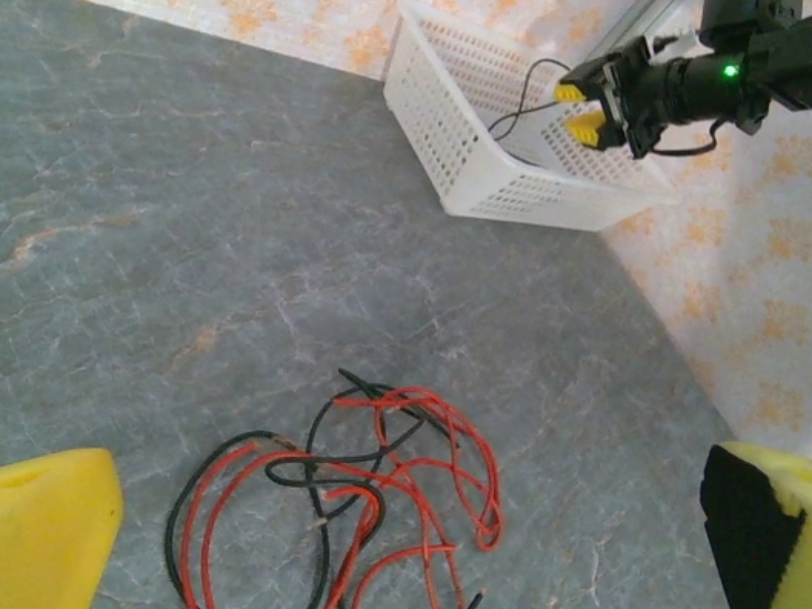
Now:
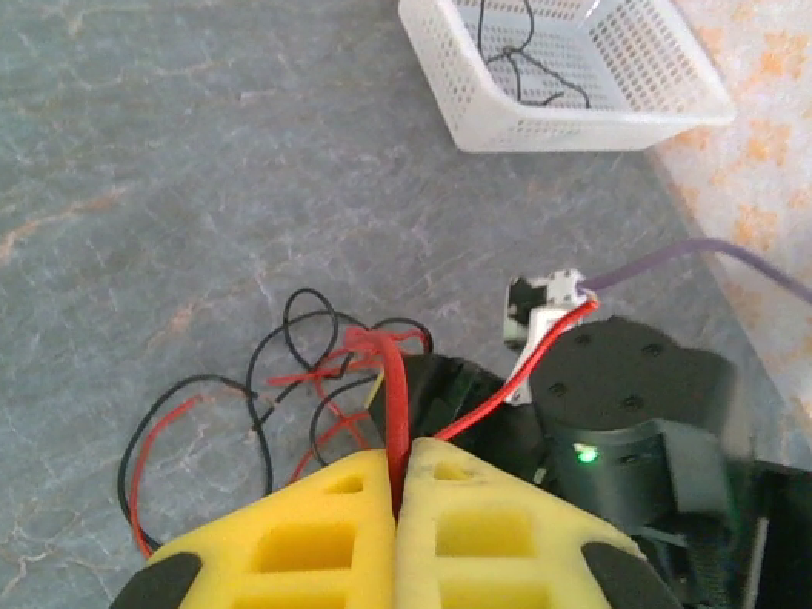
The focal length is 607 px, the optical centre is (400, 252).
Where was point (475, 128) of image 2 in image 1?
[468, 190]
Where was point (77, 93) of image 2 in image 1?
[97, 119]
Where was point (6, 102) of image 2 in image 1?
[26, 117]
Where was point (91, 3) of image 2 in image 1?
[109, 46]
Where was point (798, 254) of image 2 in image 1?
[744, 323]
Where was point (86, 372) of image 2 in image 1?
[110, 383]
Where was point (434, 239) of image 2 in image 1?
[436, 288]
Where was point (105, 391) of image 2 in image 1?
[130, 404]
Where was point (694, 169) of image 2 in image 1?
[641, 253]
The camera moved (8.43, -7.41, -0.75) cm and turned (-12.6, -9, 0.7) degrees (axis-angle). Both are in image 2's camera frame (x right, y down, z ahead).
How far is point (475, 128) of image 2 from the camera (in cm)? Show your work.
In image 1: (468, 190)
Lens distortion: small
Without the rotation = (468, 190) rotated by (12.6, 9, -0.7) degrees = (572, 44)
Parallax in x = 572 - 475 = 97 px
Pixels from centre = 572 - 400 = 172 px
Depth = (focal length · move right - pixels from centre · move ahead) / parallax = (607 · 8.43 - 172 · (-0.75)) / 97 = (5117.01 - (-129)) / 97 = 5246.01 / 97 = 54.1 cm
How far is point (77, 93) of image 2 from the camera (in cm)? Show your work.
In image 1: (97, 119)
Lens distortion: small
Without the rotation = (97, 119) rotated by (12.6, 9, -0.7) degrees = (189, -13)
Parallax in x = 189 - 77 = 112 px
Pixels from centre = 189 - 400 = -211 px
Depth = (focal length · move right - pixels from centre · move ahead) / parallax = (607 · 8.43 - (-211) · (-0.75)) / 112 = (5117.01 - 158.25) / 112 = 4958.76 / 112 = 44.3 cm
